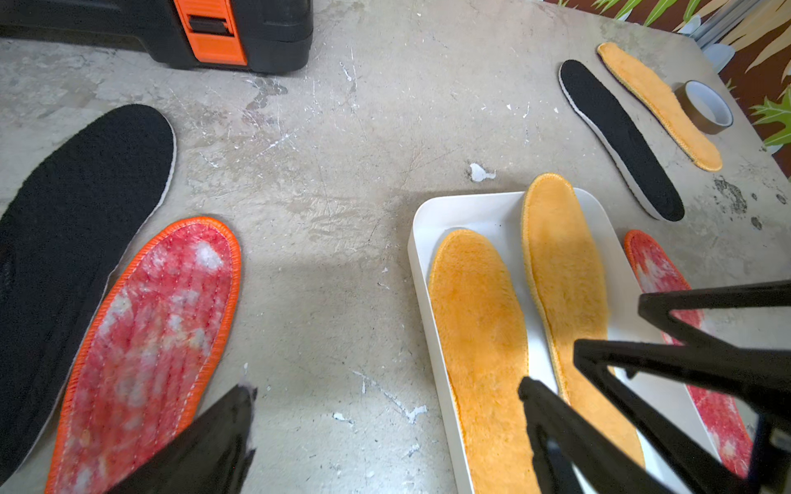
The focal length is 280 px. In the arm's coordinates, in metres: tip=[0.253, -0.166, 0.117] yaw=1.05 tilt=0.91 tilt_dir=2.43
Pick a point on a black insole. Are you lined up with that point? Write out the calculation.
Black insole: at (594, 101)
Where the gripper would land if it went straight down: (355, 387)
Gap right in the image: about 0.299 m
Gap up in the image: about 0.319 m
Image right, in the arm's axes = (cos(yaw), sin(yaw)) = (cos(1.05), sin(1.05)) = (0.498, 0.867)
Image up, in the arm's axes = (-sin(yaw), cos(yaw)) = (-0.867, 0.498)
Move = gap right * image right + gap up * image up = 0.299 * (0.498, 0.867) + 0.319 * (-0.867, 0.498) = (-0.128, 0.418) m
Goal = tip + move = (0.253, -0.166) + (-0.128, 0.418) = (0.125, 0.252) m
Length of the move = sqrt((-0.128)^2 + 0.418^2) = 0.437 m
Lined up (within 0.02 m)? 0.437 >= 0.02, so no
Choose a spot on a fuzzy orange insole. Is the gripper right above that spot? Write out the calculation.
Fuzzy orange insole: at (564, 268)
Where the gripper would land if it went straight down: (355, 387)
Gap right in the image: about 0.166 m
Gap up in the image: about 0.084 m
Image right, in the arm's axes = (cos(yaw), sin(yaw)) = (cos(1.05), sin(1.05)) = (0.498, 0.867)
Image up, in the arm's axes = (-sin(yaw), cos(yaw)) = (-0.867, 0.498)
Move = gap right * image right + gap up * image up = 0.166 * (0.498, 0.867) + 0.084 * (-0.867, 0.498) = (0.010, 0.186) m
Goal = tip + move = (0.253, -0.166) + (0.010, 0.186) = (0.263, 0.020) m
Length of the move = sqrt(0.010^2 + 0.186^2) = 0.186 m
Lined up (within 0.02 m)? 0.186 >= 0.02, so no
